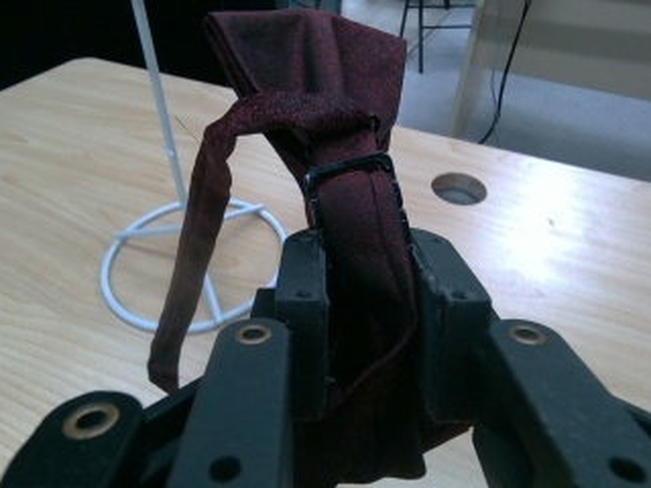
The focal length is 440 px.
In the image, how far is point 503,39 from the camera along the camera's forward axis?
4.376 ft

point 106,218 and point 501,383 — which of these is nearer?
point 501,383

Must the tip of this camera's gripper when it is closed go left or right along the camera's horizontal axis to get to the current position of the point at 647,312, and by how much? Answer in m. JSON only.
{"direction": "right", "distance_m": 0.209}

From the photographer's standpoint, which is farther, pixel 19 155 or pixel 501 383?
pixel 19 155

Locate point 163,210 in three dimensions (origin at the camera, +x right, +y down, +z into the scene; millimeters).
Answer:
(-134, -28, 366)

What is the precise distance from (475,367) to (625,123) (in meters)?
2.169

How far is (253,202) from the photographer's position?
0.381 meters

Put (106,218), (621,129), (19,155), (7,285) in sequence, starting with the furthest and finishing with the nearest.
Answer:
(621,129) > (19,155) > (106,218) > (7,285)

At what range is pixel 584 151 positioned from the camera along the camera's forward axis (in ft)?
5.393

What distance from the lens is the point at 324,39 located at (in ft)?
0.379

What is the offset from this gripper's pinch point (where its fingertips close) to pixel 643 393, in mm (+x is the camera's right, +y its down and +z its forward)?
(176, 81, 143)

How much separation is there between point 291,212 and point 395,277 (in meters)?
0.289

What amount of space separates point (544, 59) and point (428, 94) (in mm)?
761

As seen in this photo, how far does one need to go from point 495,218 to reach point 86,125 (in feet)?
1.413

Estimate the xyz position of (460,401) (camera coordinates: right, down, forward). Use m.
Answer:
(0.024, 0.028, 0.079)

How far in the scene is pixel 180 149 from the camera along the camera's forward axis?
44.1 cm

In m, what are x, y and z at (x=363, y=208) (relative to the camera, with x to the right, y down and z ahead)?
(0.008, -0.007, 0.092)

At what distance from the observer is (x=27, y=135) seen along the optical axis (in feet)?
1.520

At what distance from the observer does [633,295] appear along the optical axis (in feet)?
1.001

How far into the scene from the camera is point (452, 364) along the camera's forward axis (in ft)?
0.254

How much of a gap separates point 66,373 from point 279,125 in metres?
0.242

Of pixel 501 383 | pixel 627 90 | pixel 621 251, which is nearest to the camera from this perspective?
pixel 501 383

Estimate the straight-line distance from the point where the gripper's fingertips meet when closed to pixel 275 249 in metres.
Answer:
0.231

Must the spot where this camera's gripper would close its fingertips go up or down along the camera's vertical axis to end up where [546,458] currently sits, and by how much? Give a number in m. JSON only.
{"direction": "down", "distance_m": 0.018}

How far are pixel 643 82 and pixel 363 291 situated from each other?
1532mm

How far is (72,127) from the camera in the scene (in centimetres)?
47.5
